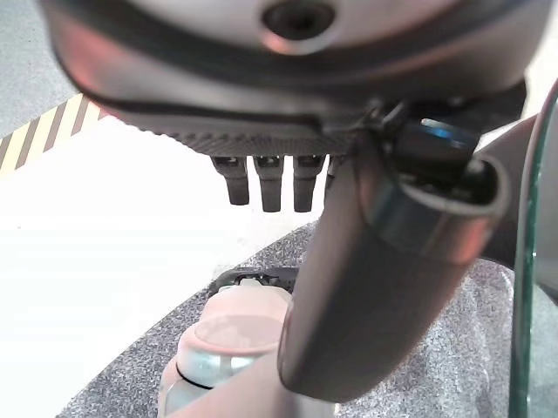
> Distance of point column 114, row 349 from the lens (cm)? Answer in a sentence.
The camera is separated from point column 114, row 349 by 45.1 centimetres.
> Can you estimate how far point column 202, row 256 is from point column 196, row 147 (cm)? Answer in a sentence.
A string stretched from point column 196, row 147 to point column 202, row 256 would measure 45.4 centimetres.
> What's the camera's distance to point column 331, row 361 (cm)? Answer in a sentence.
In camera coordinates, point column 331, row 361 has a depth of 6.9 centimetres.
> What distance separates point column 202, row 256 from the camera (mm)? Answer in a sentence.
The camera sees point column 202, row 256 at a depth of 501 millimetres.
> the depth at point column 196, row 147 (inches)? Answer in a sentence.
Measured from the camera, point column 196, row 147 is 3.1 inches away.
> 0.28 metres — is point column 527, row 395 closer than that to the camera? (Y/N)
Y
